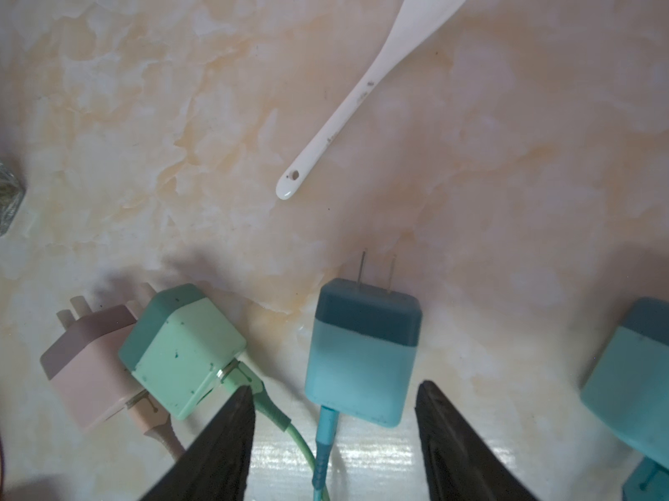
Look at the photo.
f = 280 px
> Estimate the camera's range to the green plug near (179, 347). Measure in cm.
12.8 centimeters
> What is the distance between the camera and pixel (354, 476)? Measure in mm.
140 millimeters
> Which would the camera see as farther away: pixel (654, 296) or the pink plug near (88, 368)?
the pink plug near (88, 368)
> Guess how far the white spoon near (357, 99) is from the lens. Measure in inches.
4.9 inches
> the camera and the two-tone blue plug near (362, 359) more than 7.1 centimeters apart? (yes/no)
yes
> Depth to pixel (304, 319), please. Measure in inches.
5.6 inches
